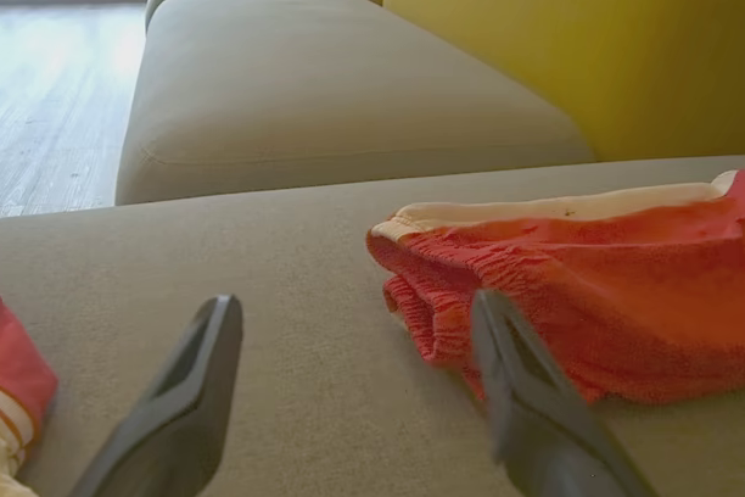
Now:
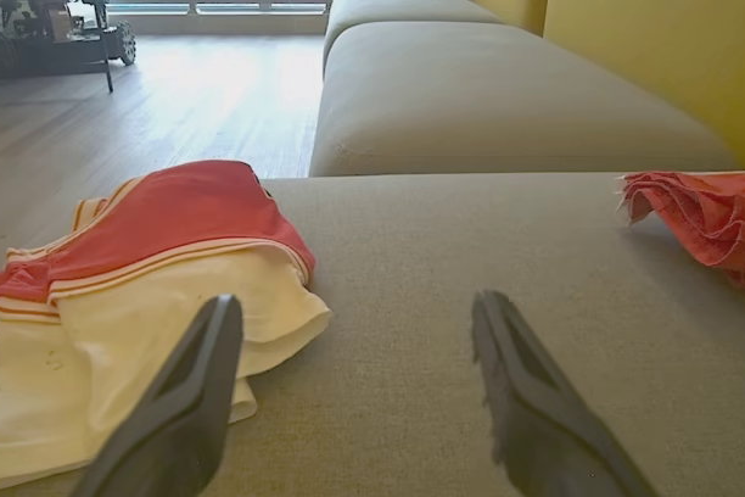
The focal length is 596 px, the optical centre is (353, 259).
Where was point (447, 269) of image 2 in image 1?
[258, 369]
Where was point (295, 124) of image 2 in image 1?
[122, 106]
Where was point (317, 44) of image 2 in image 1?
[141, 14]
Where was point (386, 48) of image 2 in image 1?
[210, 22]
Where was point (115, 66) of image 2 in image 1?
out of view
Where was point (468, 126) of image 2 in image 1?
[299, 119]
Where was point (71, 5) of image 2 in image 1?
out of view
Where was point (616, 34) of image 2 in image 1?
[456, 2]
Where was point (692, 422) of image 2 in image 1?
out of view
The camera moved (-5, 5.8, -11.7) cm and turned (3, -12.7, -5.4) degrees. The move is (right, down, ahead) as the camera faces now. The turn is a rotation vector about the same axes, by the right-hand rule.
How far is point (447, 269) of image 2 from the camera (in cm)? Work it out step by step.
Same point in image 1: (258, 369)
Lens distortion: small
Without the rotation = (258, 369) rotated by (-3, 12.7, 5.4) degrees = (379, 397)
Parallax in y = 397 - 269 = 128 px
Pixels from centre = 397 - 259 = 138 px
Depth = (focal length · move down - pixels from centre · move ahead) / parallax = (596 · 5.8 - 138 · (-11.7)) / 128 = (3456.8 - (-1614.6)) / 128 = 5071.4 / 128 = 39.6 cm
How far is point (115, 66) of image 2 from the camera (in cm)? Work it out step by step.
Same point in image 1: out of view, so can't triangulate
Depth ≈ 299.5 cm
